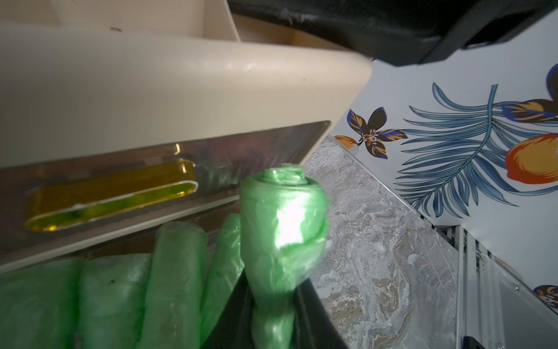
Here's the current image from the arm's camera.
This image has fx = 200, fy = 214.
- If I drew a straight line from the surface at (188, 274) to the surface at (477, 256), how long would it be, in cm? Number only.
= 57.8
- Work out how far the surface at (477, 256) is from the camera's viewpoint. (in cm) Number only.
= 41.5
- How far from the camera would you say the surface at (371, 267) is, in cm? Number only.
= 32.2
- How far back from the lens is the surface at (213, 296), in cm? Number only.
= 13.3
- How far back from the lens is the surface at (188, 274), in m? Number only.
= 0.132
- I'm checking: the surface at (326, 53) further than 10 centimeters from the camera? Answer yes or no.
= No.
